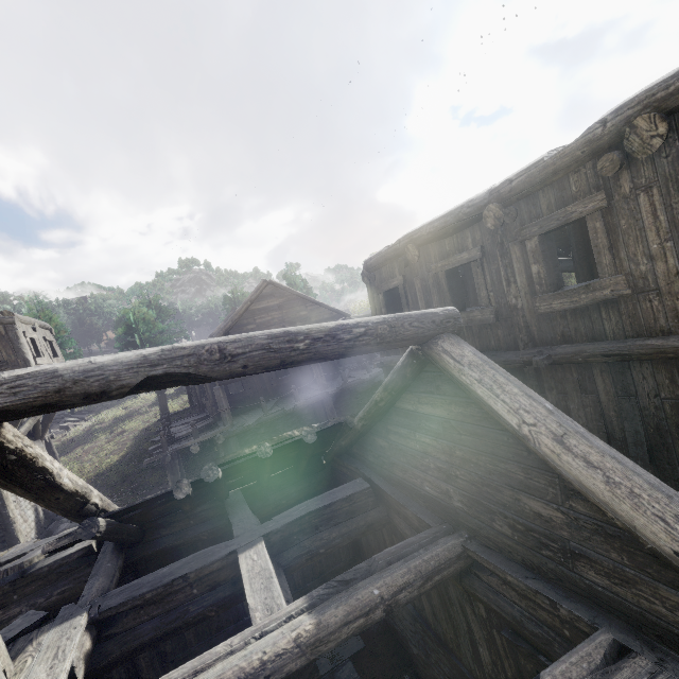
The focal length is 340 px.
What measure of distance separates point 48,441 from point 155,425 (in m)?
6.82

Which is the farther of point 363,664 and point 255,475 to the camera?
point 363,664

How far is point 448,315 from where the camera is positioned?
4.35 m

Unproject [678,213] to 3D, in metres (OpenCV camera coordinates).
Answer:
(3.90, -1.45, 3.91)

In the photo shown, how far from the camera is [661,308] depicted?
13.9 feet

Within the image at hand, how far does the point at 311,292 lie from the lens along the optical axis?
38.5 m

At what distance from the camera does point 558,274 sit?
5488 mm

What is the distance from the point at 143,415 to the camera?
91.6 feet

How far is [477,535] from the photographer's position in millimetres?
4129

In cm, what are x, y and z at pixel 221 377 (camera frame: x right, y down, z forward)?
(-121, 39, 348)

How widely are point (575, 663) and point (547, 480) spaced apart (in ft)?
4.22

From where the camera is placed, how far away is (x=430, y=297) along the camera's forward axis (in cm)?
785

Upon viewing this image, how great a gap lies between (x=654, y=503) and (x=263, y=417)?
1361cm

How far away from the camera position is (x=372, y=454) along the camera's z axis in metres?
6.40

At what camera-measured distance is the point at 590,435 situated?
2.93m

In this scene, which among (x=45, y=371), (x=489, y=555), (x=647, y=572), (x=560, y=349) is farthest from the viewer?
(x=560, y=349)

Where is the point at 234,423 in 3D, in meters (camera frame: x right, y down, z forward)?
(-4.51, 3.64, 14.65)

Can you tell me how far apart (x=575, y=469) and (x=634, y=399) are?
2.91m

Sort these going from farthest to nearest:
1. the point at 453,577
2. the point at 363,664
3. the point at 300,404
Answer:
the point at 300,404, the point at 363,664, the point at 453,577

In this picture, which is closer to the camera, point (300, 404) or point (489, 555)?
point (489, 555)

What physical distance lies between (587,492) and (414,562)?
222cm

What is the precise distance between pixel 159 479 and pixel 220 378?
16.7 meters

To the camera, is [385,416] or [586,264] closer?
[385,416]
